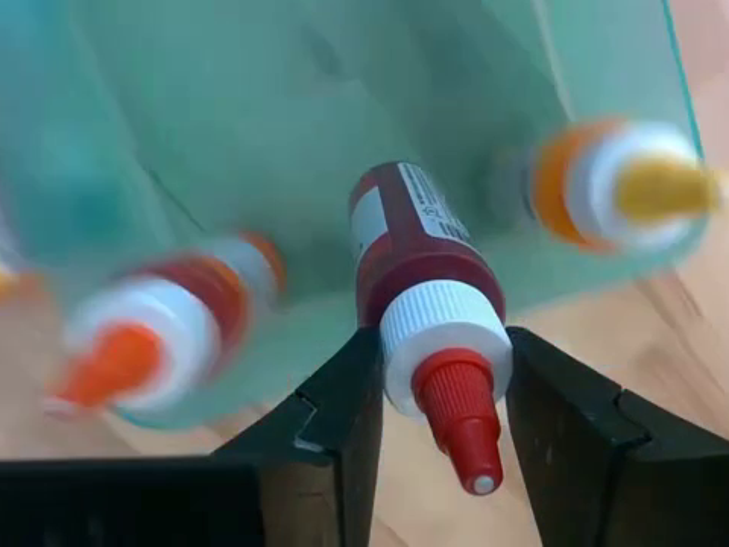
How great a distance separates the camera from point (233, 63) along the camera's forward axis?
7.64 inches

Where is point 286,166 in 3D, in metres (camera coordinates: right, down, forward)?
(-0.031, -0.043, 0.201)

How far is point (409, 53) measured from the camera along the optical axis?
191 millimetres

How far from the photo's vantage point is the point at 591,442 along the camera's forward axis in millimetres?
68

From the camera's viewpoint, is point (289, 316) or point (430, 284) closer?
point (430, 284)

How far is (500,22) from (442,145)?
0.05 m

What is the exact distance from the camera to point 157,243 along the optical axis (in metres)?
0.21

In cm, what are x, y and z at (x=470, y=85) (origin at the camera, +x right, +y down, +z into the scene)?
(4.2, -7.4, 19.2)

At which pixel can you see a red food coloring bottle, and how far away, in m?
(416,249), 0.111 m

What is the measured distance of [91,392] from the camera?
0.10m

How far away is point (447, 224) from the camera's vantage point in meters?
0.13

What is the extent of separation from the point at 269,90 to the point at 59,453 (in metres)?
0.18

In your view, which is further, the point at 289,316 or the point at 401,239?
the point at 289,316

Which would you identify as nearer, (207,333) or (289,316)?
(207,333)

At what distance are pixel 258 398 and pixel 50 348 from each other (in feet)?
0.29

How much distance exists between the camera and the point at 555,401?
3.14 inches

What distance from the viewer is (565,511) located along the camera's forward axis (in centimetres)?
7.7

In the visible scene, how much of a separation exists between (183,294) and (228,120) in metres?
0.10
